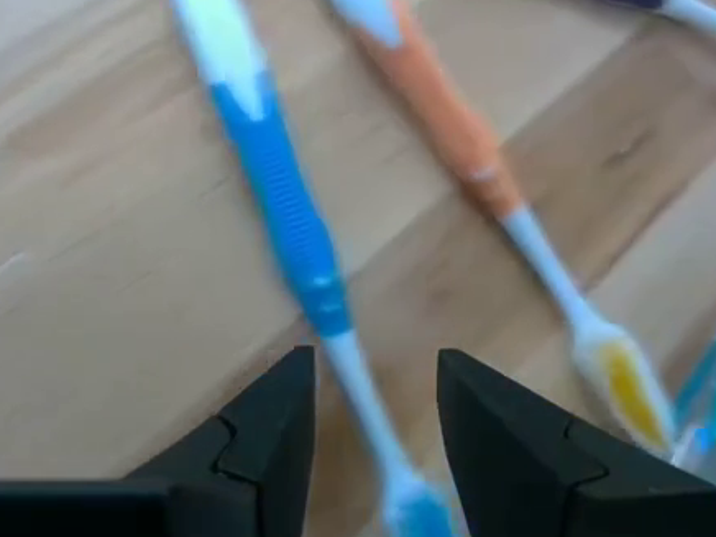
Straight-line distance, the blue-handled toothbrush at (281,212) to the surface at (519,45)? A rough figure will do.
Answer:
9 cm
How far is the surface at (146,142) away from the surface at (619,348)? A rough figure will do.
Answer:
12 cm
If you measured from the camera, would the surface at (582,105) or the surface at (619,348) be closer?
Answer:
the surface at (619,348)
How far from the surface at (582,105) is the surface at (9,380)? A rough figure will do.
Answer:
16 cm
